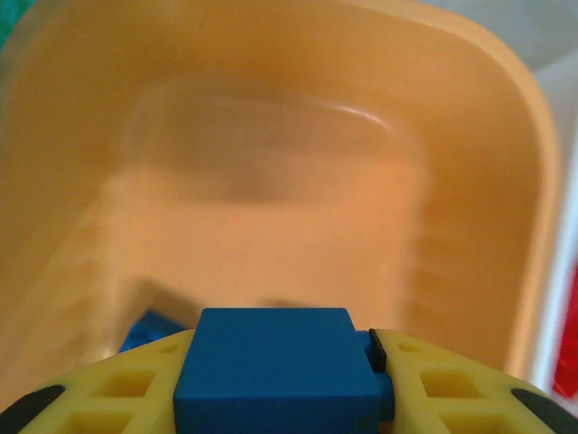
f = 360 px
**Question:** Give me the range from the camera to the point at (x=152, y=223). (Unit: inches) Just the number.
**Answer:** 6.1

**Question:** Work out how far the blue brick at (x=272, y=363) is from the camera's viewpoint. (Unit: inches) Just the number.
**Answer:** 2.5

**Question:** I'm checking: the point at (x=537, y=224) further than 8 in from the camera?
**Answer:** No

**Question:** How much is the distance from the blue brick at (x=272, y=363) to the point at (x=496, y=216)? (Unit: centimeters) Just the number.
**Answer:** 10.1

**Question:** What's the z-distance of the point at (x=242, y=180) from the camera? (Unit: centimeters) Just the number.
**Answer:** 15.8

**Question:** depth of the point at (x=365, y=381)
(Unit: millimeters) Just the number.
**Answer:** 60

